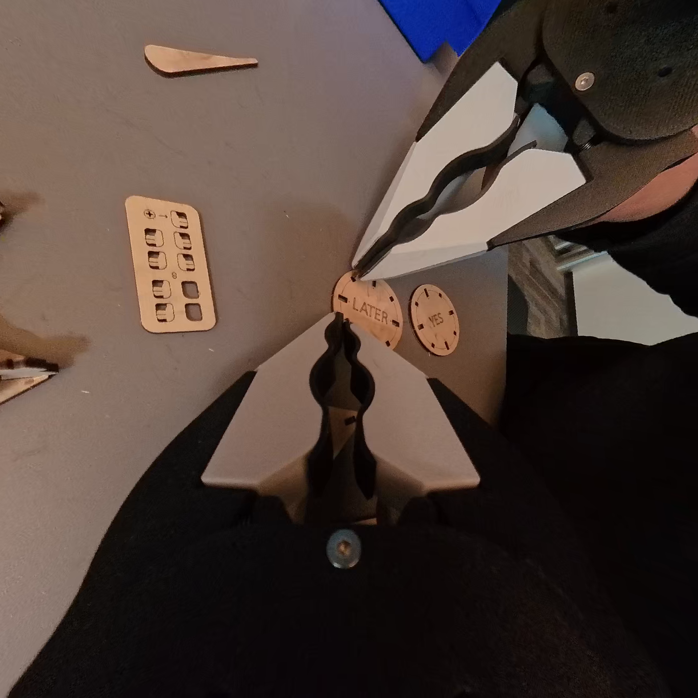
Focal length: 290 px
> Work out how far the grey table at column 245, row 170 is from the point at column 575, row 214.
0.149 m.
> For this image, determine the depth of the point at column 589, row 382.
0.203 m.
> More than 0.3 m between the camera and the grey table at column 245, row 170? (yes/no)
No.
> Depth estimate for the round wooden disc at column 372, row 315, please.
0.173 m.
